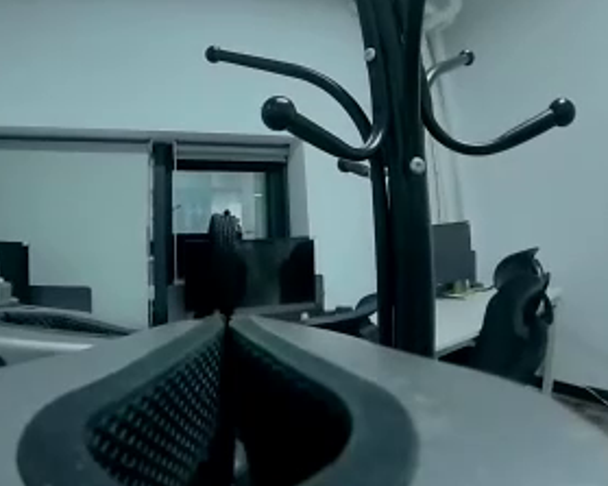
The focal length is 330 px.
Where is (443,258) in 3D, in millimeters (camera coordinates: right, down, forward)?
(890, 119, 2162)

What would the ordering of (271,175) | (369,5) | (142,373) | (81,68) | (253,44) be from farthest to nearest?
(271,175) → (253,44) → (81,68) → (369,5) → (142,373)

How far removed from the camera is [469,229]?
225.1cm

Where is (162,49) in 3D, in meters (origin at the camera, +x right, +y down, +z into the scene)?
(-0.775, -1.074, 1.504)

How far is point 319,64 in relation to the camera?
198.5 centimetres

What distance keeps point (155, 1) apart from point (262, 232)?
163.9 cm

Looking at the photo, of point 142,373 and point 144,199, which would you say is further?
point 144,199

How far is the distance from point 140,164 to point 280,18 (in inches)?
52.52

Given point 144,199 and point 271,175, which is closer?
point 144,199

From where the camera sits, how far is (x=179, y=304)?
152.4 centimetres

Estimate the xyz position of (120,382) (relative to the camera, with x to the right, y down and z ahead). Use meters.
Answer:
(-0.039, 0.034, 0.068)

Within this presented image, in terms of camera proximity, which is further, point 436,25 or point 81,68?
point 436,25

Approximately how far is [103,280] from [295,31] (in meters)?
1.95

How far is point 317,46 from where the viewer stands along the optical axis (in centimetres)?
197.0

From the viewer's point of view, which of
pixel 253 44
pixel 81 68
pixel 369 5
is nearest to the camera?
pixel 369 5

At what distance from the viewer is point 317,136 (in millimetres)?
210

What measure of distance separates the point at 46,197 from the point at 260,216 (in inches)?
51.48

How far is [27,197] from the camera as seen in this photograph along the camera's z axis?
1325mm

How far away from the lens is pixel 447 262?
7.183 feet

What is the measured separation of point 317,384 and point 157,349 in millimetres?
43

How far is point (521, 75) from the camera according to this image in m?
1.98

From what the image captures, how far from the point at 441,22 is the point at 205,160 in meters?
2.17

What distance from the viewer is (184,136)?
165.0 centimetres
